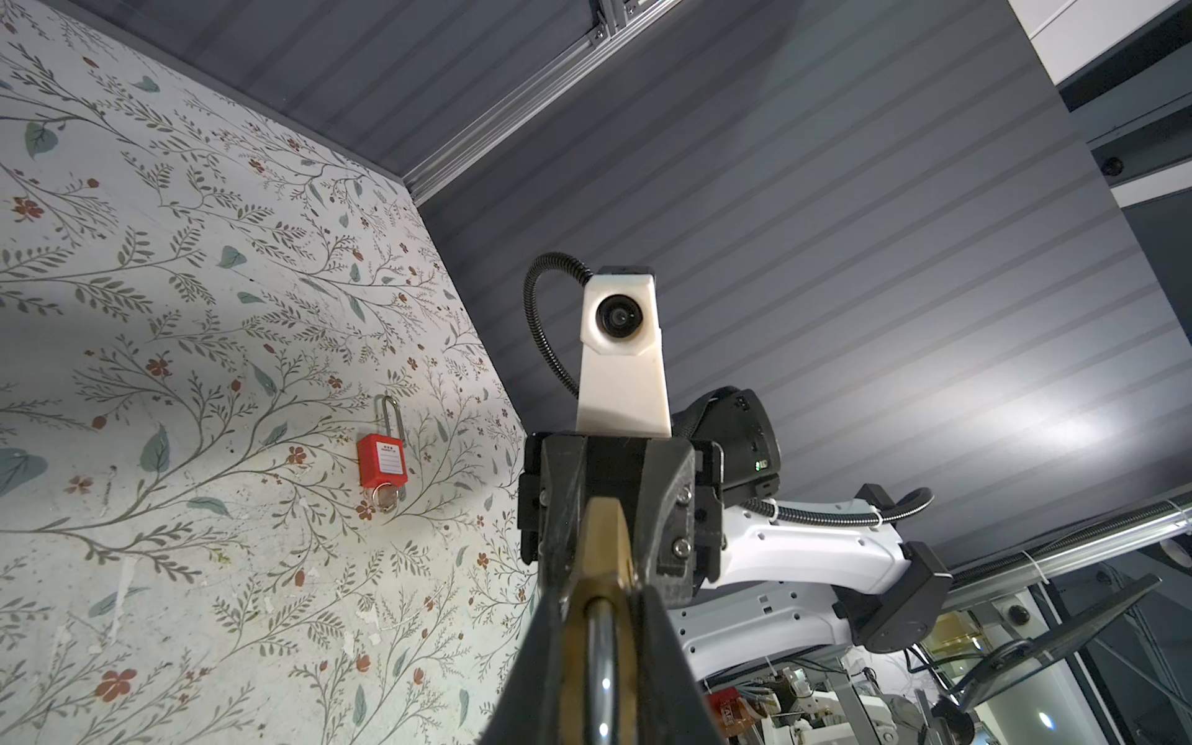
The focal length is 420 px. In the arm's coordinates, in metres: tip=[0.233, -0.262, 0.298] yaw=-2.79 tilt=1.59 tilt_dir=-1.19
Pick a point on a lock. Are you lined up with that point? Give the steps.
Lock: at (382, 448)
Spot straight below the gripper: below the picture
Gap right in the picture ≈ 0.013 m
Gap up in the picture ≈ 0.285 m
Picture right, in the arm's axes = (cos(yaw), sin(yaw)) = (cos(-2.79), sin(-2.79)) = (-0.939, -0.344)
Picture up, in the arm's axes = (-sin(yaw), cos(yaw)) = (0.344, -0.939)
Move = gap right * picture right + gap up * picture up = 0.013 * (-0.939, -0.344) + 0.285 * (0.344, -0.939) = (0.086, -0.272) m
New position = tip + move = (0.233, -0.262) + (0.086, -0.272) = (0.319, -0.534) m
Distance to move = sqrt(0.086^2 + (-0.272)^2) = 0.285 m
Lined up (within 0.02 m)? 0.285 >= 0.02, so no
